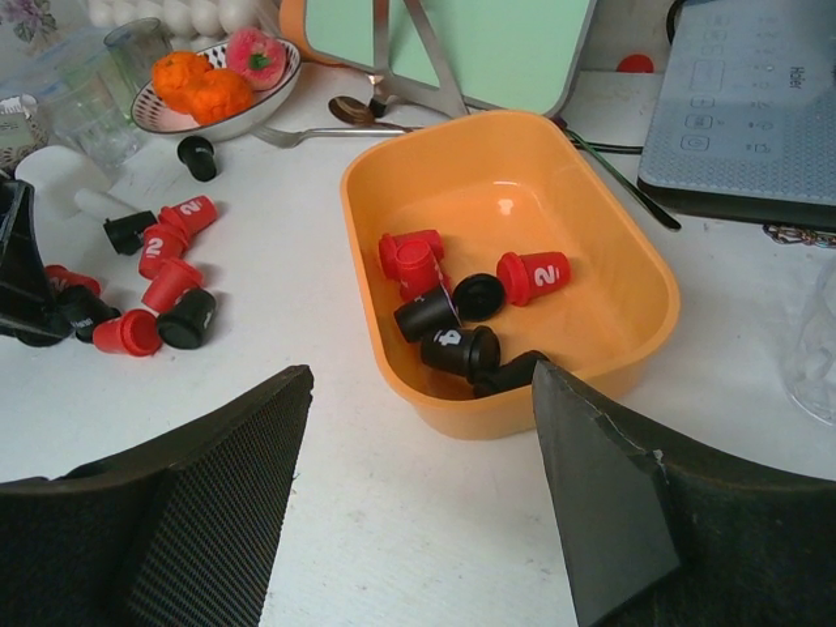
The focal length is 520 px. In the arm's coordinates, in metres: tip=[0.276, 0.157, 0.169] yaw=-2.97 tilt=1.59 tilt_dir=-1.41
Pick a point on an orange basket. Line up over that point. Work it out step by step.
Orange basket: pixel (494, 179)
Where the gripper would land: (473, 547)
Error right in the picture ≈ 0.040 m
Error up in the picture ≈ 0.282 m
Picture right, in the arm's axes = (cos(yaw), sin(yaw)) = (cos(-2.97), sin(-2.97)) = (-0.985, -0.171)
Picture up, in the arm's axes = (-sin(yaw), cos(yaw)) = (0.171, -0.985)
Move = error right · picture right + error up · picture up = 0.040 · (-0.985, -0.171) + 0.282 · (0.171, -0.985) = (0.009, -0.285) m
Goal = tip + move = (0.276, 0.157) + (0.009, -0.285) = (0.285, -0.128) m
Length of the move = √(0.009² + (-0.285)²) = 0.285 m
Lined up to begin with (within 0.02 m)? 0.285 ≥ 0.02, so no
